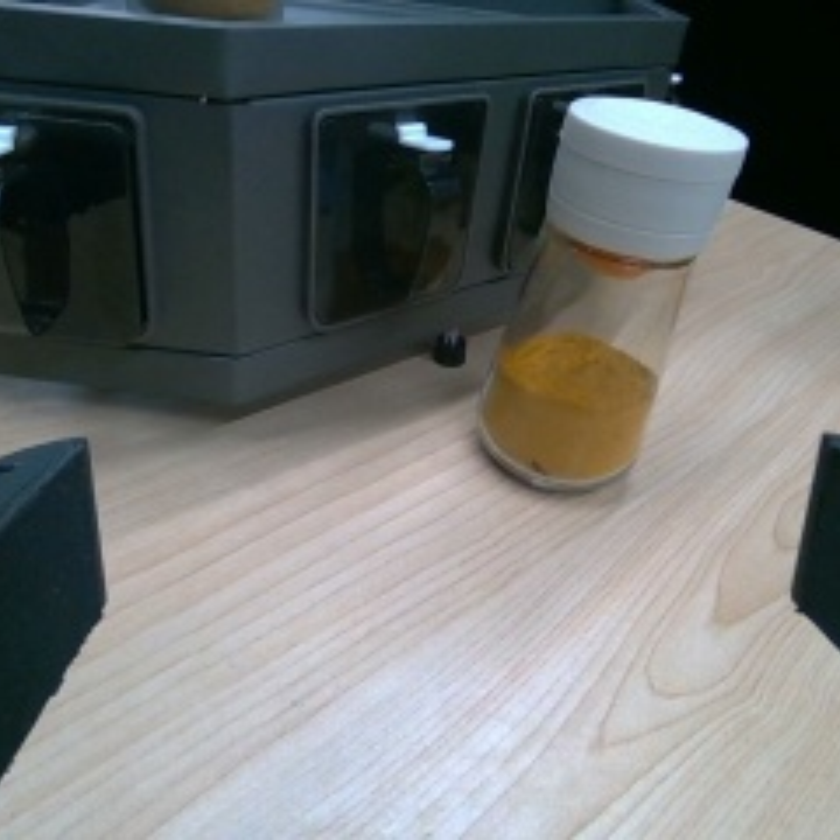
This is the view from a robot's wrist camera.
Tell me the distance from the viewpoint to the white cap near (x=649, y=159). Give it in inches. About 9 inches.
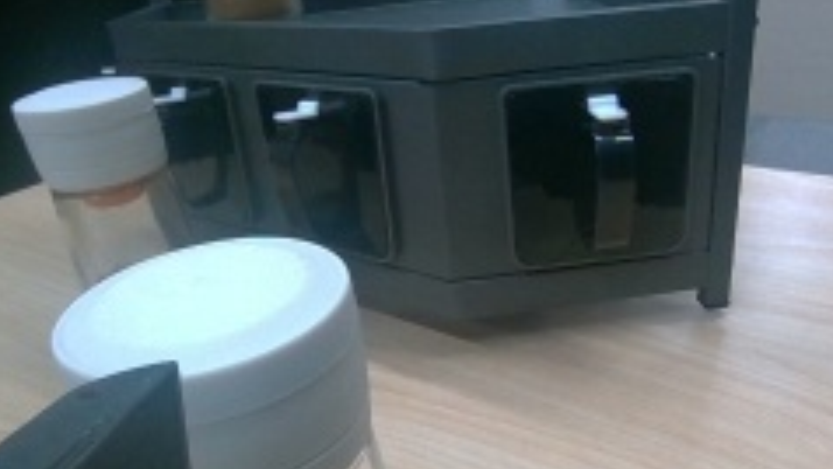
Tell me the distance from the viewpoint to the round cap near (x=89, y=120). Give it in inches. About 13 inches.
